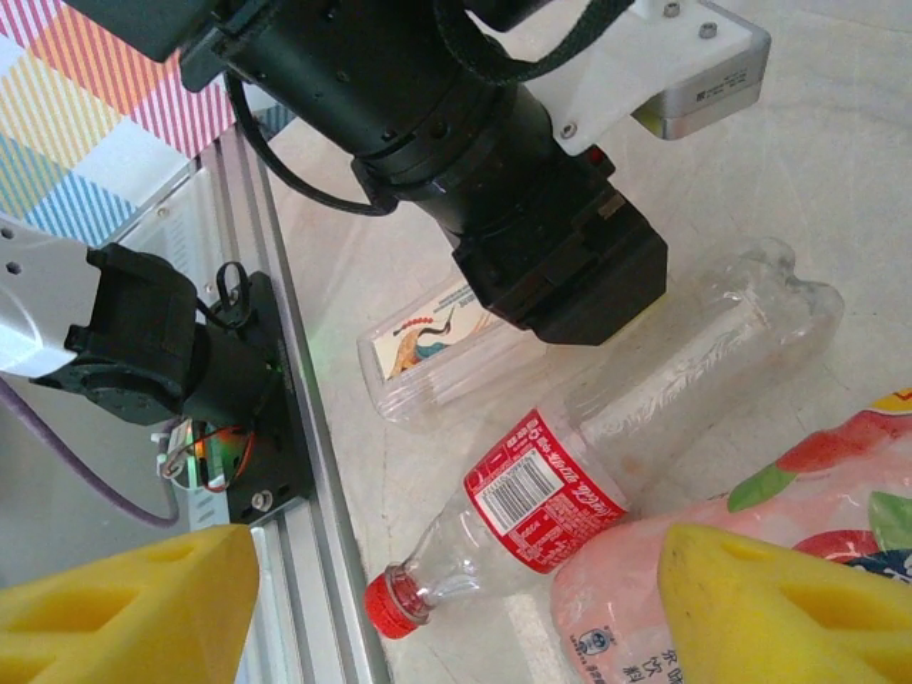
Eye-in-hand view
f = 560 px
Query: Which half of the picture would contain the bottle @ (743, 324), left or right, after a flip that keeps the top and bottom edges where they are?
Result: left
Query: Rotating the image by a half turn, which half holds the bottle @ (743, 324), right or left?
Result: left
